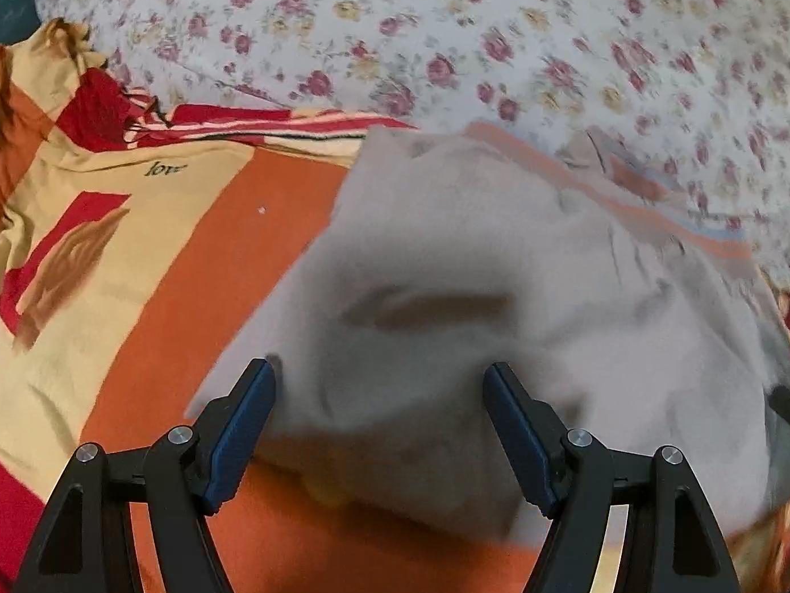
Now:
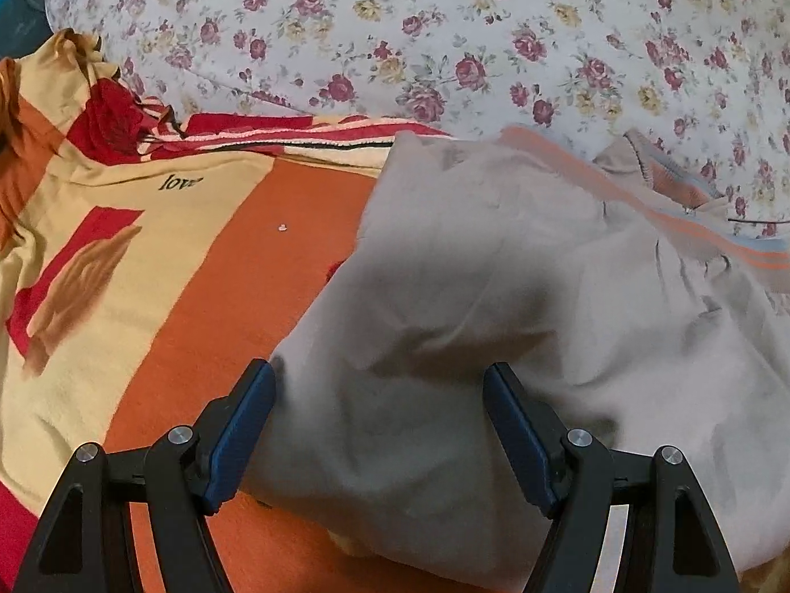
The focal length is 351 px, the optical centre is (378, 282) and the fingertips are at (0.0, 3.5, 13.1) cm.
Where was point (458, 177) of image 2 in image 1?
[426, 167]
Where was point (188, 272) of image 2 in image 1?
[174, 249]
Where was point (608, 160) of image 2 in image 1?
[568, 153]
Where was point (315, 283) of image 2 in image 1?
[291, 260]
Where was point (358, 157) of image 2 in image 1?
[334, 148]
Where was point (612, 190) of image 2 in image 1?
[572, 181]
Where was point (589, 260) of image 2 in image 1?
[545, 244]
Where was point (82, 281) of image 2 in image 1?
[72, 260]
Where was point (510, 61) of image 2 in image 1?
[479, 61]
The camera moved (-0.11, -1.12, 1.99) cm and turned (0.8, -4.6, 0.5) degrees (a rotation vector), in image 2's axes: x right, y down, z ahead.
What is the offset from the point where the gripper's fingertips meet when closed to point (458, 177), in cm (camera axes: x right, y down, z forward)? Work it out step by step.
In image 1: (426, 167)
Lens distortion: small
Corrected for the turn = (426, 167) rotated by (-0.8, 4.6, -0.5) degrees = (454, 170)
Parallax in y = 170 - 177 = -7 px, too small to triangulate
Estimated depth ~ 17.4 cm
Right of the camera ~ 4.2 cm
Down from the camera ~ -5.5 cm
From the fingertips = (right, down, depth) - fingertips = (4.2, -5.5, 17.4) - (0.0, 3.5, 13.1) = (4.2, -9.0, 4.3) cm
Between the fingers? no
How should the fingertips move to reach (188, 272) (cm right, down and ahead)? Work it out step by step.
In image 1: (174, 249)
Lens distortion: too large to triangulate
Estimated depth ~ 18.8 cm
Right of the camera ~ -11.4 cm
Down from the camera ~ -0.6 cm
From the fingertips = (right, down, depth) - fingertips = (-11.4, -0.6, 18.8) - (0.0, 3.5, 13.1) = (-11.4, -4.1, 5.7) cm
Between the fingers? no
